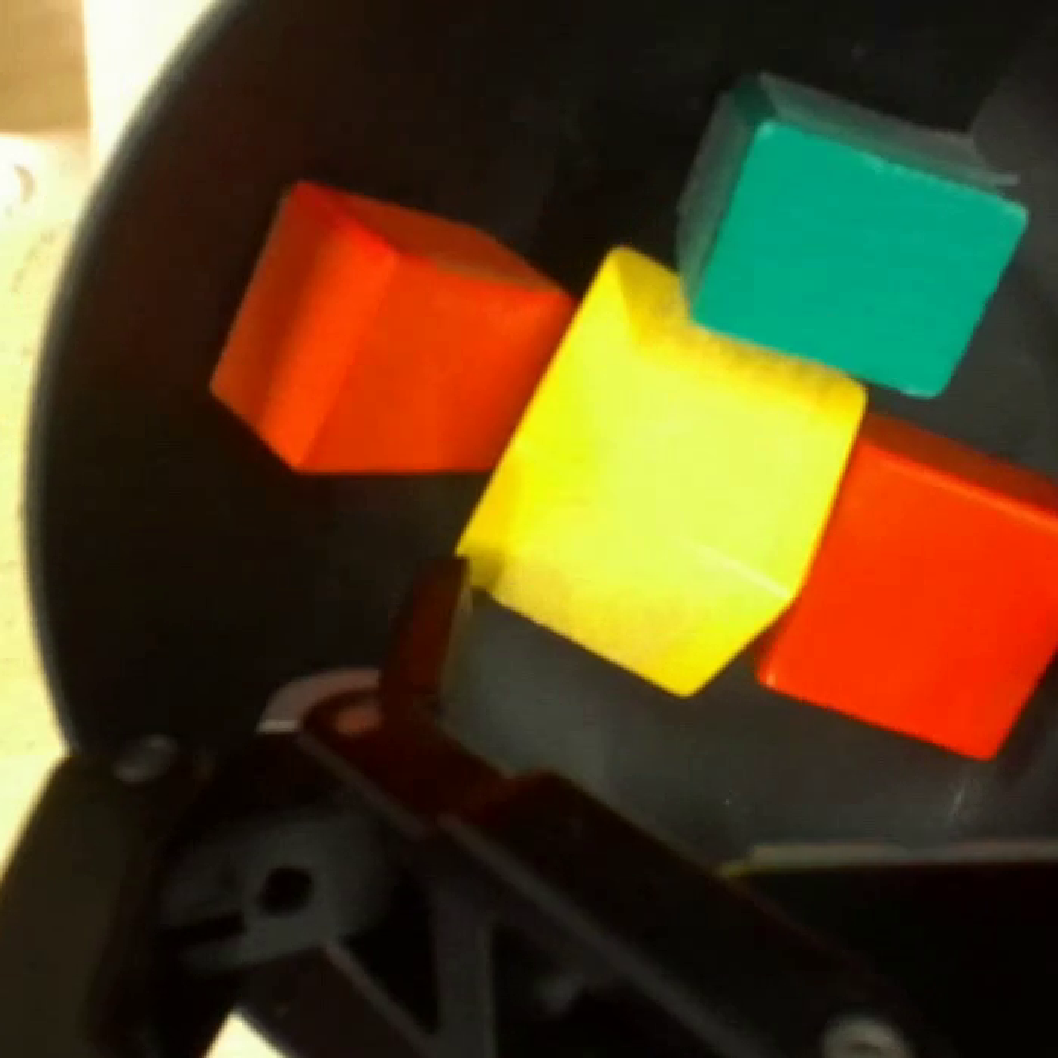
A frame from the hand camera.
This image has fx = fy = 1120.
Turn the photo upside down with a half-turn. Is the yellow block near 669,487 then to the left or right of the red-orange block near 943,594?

Right.

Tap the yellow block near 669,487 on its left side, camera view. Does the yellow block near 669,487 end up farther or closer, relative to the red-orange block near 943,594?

Closer.

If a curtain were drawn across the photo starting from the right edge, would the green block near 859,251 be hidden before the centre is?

Yes.

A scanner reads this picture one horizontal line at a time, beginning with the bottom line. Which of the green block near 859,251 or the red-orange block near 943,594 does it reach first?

The red-orange block.

